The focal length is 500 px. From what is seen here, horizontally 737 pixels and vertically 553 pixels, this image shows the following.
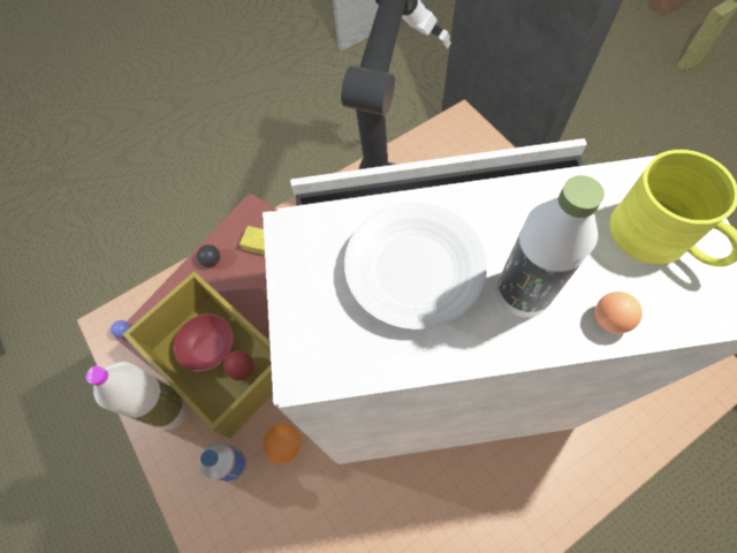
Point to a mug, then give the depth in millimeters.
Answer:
(684, 196), 543 millimeters

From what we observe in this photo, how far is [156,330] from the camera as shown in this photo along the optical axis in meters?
1.14

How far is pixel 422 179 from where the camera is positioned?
0.83 metres

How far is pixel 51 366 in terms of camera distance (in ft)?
6.93

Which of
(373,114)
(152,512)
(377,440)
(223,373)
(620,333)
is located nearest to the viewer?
(620,333)

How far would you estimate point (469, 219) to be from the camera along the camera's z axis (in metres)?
0.57

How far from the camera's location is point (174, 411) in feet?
3.44

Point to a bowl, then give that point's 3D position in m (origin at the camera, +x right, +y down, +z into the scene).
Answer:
[203, 342], at (-0.391, 0.156, 1.174)

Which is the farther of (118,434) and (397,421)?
(118,434)

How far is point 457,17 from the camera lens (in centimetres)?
188.3

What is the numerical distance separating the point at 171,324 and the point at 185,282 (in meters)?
0.12

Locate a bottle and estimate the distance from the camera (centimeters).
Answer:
[137,395], 89.7 centimeters

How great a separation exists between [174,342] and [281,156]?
1.61 metres

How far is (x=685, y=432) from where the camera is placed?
1.05m

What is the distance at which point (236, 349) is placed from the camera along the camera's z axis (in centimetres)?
116.7

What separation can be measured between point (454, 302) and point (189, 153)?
7.867ft

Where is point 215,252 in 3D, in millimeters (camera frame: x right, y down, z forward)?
(-379, -59, 1234)

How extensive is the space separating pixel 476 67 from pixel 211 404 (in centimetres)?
158.7

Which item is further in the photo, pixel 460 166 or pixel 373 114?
pixel 373 114

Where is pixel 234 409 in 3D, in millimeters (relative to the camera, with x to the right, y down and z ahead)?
(-269, 267, 997)
